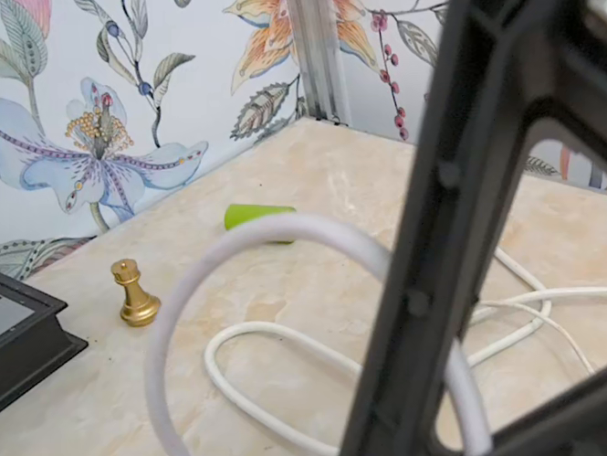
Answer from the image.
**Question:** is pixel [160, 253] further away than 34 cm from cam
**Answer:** yes

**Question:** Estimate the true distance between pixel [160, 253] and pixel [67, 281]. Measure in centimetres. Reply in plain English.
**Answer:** The distance from pixel [160, 253] to pixel [67, 281] is 7.4 cm.

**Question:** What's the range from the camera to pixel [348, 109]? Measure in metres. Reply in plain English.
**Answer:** Measured from the camera, pixel [348, 109] is 0.866 m away.

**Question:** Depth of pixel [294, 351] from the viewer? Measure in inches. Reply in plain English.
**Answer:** Pixel [294, 351] has a depth from the camera of 18.4 in.

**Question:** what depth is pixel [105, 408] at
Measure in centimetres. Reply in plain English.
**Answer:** Pixel [105, 408] lies at roughly 46.2 cm from the camera.

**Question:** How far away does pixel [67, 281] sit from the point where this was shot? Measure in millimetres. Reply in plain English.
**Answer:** Measured from the camera, pixel [67, 281] is 599 mm away.

